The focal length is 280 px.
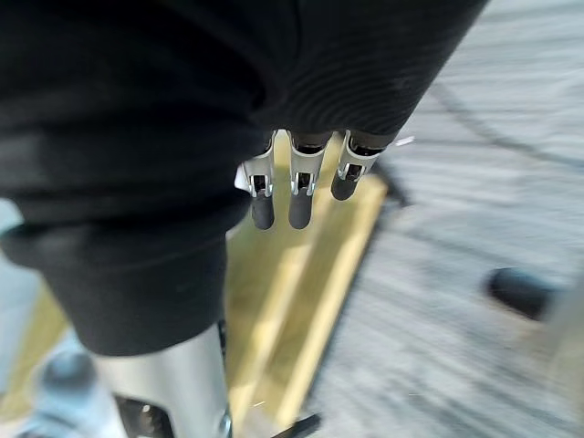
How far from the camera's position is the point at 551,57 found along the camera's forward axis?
1.584ft

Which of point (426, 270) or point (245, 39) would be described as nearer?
point (245, 39)

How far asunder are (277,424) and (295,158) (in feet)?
1.95

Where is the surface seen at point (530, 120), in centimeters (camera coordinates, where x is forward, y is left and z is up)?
(48.7, -44.5, 19.6)

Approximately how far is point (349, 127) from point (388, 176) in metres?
0.46

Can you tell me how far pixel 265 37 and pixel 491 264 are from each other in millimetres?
588

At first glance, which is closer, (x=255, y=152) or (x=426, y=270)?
(x=255, y=152)

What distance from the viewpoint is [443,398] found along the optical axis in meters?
0.49

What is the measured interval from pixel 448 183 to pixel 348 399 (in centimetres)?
50.1

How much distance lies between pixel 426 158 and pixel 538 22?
315mm

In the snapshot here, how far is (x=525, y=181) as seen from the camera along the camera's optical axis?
1.566 ft

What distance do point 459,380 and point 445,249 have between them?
236 mm

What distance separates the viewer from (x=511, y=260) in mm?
471

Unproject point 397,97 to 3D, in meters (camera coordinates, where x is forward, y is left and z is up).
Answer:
(0.067, -0.028, 0.032)

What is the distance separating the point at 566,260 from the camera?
42.5 cm

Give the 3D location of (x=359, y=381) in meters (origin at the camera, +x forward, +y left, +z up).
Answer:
(0.587, -0.164, -0.326)

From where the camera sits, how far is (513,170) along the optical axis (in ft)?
1.61

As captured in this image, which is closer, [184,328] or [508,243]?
[184,328]

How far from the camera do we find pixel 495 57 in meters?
0.54

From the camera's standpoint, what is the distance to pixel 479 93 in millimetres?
549

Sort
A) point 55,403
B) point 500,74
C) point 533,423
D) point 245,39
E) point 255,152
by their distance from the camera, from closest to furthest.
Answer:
point 245,39 → point 255,152 → point 55,403 → point 533,423 → point 500,74

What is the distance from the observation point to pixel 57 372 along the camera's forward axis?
0.32 meters

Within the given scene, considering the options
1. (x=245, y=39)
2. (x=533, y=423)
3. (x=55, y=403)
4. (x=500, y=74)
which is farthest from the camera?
(x=500, y=74)
